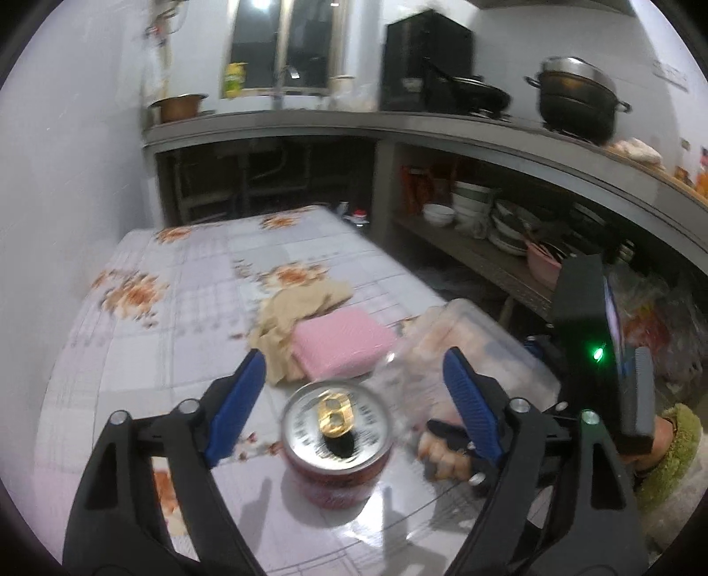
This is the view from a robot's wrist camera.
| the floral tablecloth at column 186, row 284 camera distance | 38 cm |
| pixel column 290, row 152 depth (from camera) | 129 cm |
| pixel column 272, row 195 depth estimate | 139 cm |
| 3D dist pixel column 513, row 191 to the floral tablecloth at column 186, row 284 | 122 cm |
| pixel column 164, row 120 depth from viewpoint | 77 cm |
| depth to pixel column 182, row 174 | 121 cm |
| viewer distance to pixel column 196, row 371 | 24 cm |
